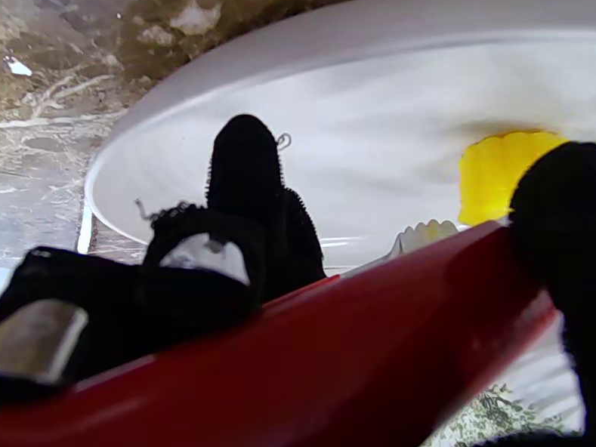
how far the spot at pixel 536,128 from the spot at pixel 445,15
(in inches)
roughly 4.7 inches

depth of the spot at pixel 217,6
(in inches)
roughly 4.5 inches

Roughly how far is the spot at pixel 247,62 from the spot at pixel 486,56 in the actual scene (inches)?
roughly 3.4 inches

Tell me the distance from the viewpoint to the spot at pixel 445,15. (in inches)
roughly 3.2 inches

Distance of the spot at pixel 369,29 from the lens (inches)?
roughly 3.3 inches

